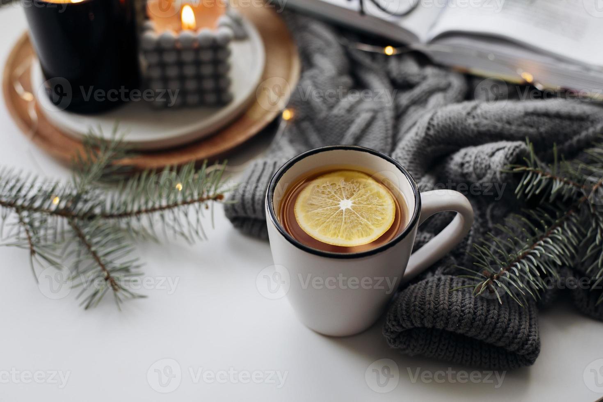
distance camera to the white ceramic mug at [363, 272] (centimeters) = 45.7
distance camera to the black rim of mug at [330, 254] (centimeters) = 44.5
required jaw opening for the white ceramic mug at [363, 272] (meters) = 0.098
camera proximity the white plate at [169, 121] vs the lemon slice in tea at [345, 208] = lemon slice in tea
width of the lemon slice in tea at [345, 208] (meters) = 0.060
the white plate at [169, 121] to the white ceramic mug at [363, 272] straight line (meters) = 0.251
